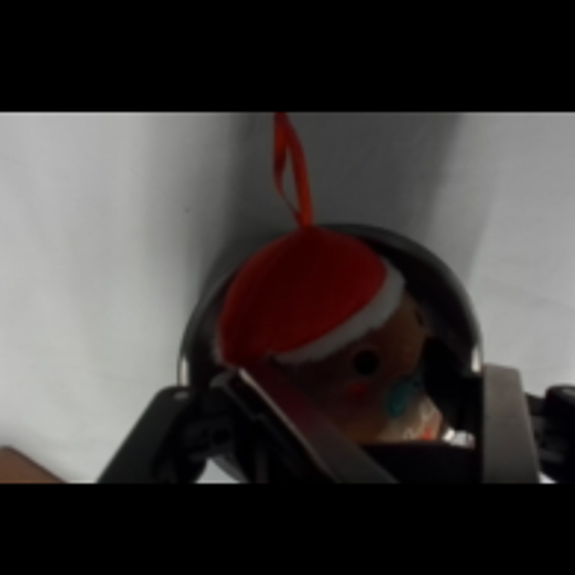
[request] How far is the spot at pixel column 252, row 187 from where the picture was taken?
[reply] Looks like 180 millimeters.
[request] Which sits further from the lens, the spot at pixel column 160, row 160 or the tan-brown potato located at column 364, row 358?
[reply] It's the spot at pixel column 160, row 160.
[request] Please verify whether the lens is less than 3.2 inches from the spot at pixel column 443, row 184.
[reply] No
